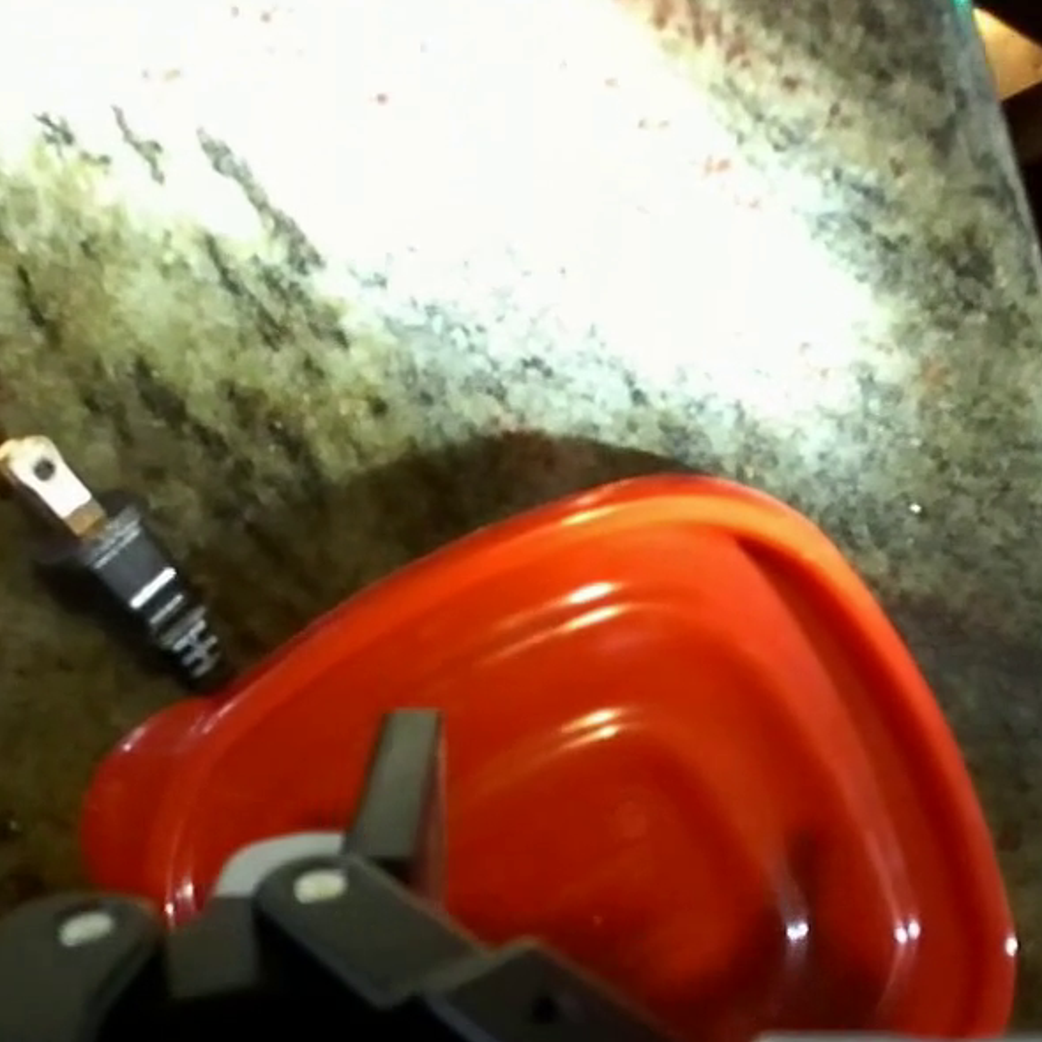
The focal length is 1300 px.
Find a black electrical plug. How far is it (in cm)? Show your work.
Position in the image: (128, 562)
Edge pixels: (0, 446), (228, 674)
Size in the image = √((228 − 0)² + (674 − 446)²) = 322 px
Actual size ≈ 5.4 cm
Depth = focal length × actual size / size in the image = 1300 × 5.4 / 322 = 21.8 cm
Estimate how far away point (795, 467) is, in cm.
25.7
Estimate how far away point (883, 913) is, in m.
0.263
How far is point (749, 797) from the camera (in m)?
0.255
